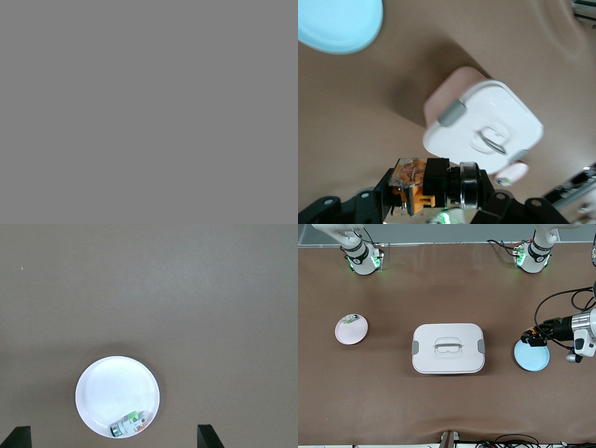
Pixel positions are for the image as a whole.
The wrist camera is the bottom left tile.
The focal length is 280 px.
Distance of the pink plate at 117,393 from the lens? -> around 630 millimeters
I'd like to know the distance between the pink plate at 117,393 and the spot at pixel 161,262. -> around 303 millimeters
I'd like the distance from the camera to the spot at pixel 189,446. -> around 653 millimeters
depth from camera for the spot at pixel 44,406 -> around 629 millimeters
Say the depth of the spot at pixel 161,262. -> around 605 millimeters
